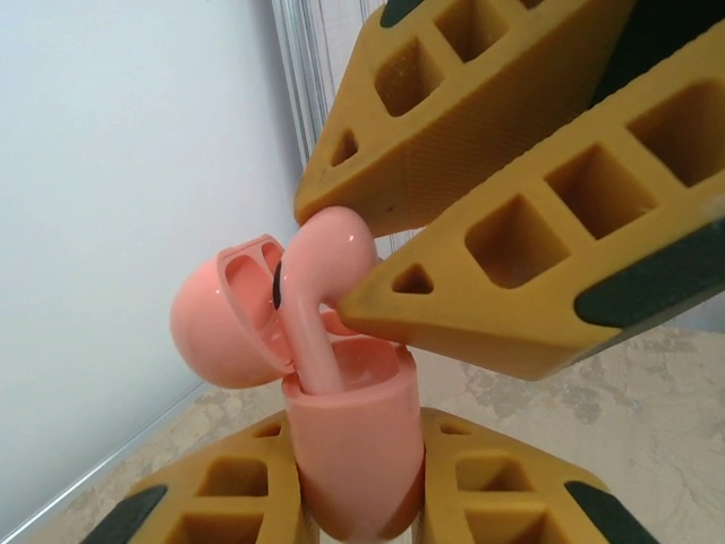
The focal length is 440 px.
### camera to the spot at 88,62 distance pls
About 530 mm from the camera.

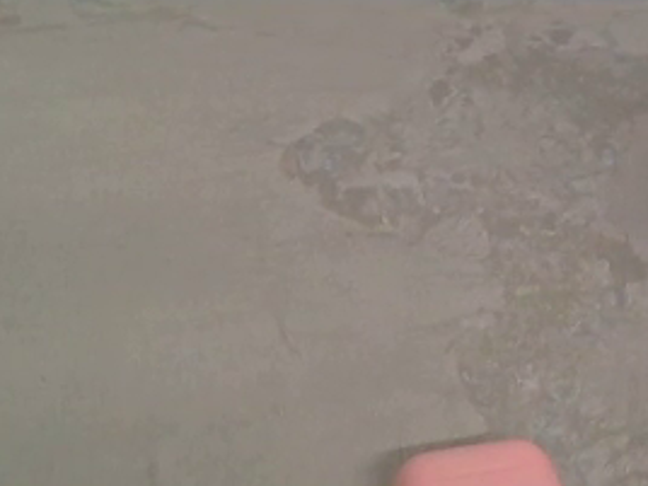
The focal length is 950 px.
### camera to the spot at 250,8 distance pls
About 536 mm from the camera.

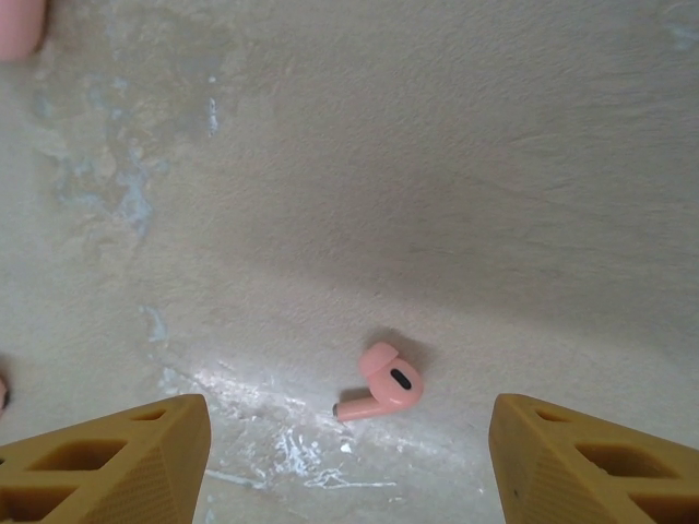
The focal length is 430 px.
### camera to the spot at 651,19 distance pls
About 113 mm from the camera.

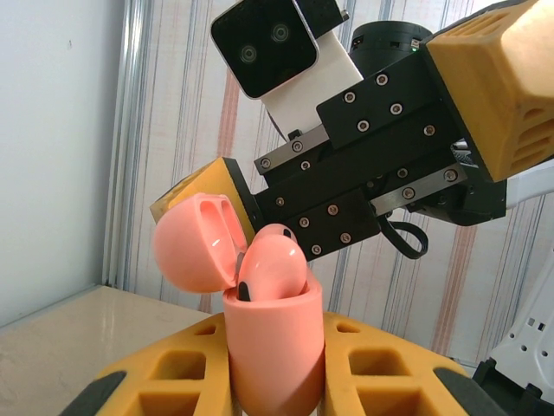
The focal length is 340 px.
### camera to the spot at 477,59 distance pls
About 85 mm from the camera.

